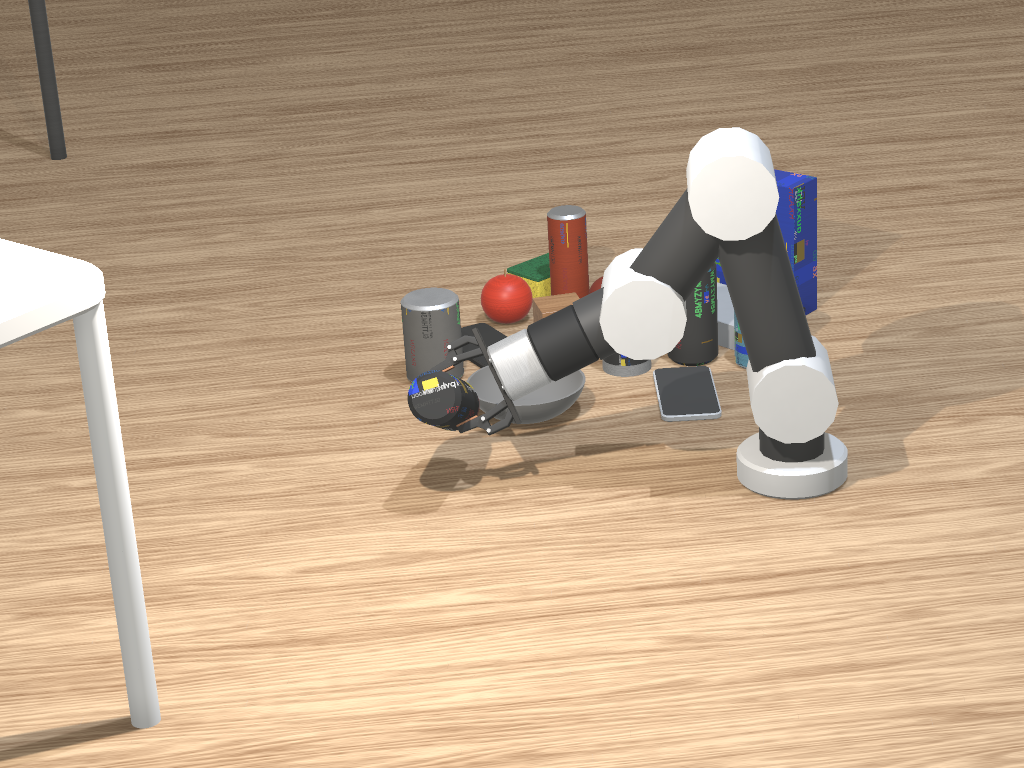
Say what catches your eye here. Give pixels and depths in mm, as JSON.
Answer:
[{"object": "phone", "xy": [686, 394], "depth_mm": 2714}]

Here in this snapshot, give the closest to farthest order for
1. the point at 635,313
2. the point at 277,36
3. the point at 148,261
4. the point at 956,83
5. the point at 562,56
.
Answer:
the point at 635,313, the point at 148,261, the point at 956,83, the point at 562,56, the point at 277,36

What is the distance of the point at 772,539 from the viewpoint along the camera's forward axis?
2.366 meters

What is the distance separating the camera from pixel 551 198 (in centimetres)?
346.9

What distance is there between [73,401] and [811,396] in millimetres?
984

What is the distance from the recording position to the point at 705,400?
2.694m

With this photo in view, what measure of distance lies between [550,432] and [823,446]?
35.2 centimetres

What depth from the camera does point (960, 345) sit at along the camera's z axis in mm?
2829

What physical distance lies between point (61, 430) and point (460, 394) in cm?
59.9

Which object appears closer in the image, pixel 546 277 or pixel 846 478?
pixel 846 478

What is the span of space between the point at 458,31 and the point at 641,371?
1851mm

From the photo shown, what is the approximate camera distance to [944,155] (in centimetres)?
355.7

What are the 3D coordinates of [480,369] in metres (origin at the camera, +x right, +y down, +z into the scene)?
(-0.039, -0.018, 2.736)

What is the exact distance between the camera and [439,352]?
109.47 inches

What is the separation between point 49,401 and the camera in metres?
2.830

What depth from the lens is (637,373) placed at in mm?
2797

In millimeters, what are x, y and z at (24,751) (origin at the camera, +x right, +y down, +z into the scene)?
(-457, 344, 2060)

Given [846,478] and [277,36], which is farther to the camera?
[277,36]
